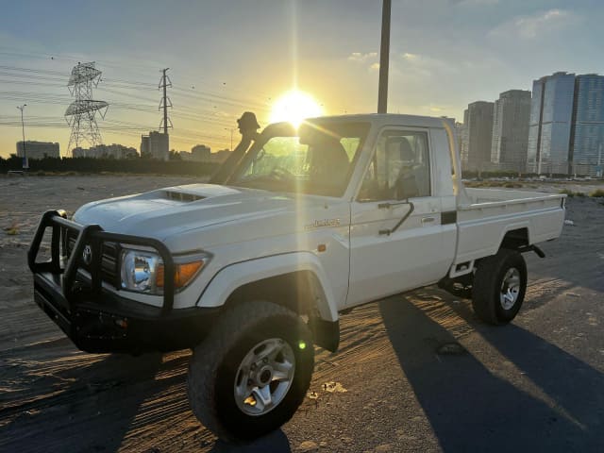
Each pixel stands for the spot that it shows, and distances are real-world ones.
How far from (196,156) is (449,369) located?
5296 centimetres

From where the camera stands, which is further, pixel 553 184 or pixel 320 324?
pixel 553 184

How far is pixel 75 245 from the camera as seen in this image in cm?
269

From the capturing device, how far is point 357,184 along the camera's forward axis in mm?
3445

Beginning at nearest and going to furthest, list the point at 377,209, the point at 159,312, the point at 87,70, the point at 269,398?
the point at 159,312
the point at 269,398
the point at 377,209
the point at 87,70

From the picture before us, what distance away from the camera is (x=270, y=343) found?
2.89 meters

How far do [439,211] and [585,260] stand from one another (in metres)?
5.93

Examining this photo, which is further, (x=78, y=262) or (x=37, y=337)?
(x=37, y=337)

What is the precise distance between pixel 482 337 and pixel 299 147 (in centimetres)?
276

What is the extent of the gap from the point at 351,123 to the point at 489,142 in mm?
51247

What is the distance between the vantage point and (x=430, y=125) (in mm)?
4125

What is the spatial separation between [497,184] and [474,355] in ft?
107

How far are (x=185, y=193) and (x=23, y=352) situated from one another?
207cm

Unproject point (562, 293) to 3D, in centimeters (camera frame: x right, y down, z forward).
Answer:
(364, 93, 627)

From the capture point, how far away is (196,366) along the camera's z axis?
262cm

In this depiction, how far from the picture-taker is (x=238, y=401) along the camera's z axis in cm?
276

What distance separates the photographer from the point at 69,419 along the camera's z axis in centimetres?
304

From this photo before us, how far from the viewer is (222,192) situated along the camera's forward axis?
3672 millimetres

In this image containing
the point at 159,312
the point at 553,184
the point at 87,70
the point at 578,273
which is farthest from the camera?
the point at 87,70

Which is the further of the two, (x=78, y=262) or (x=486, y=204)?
(x=486, y=204)

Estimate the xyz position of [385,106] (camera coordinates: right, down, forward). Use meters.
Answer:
(1.69, -2.43, 9.06)

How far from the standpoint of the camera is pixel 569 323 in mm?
5129

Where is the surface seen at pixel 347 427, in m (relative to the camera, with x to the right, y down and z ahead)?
(0.31, 1.37, 3.05)
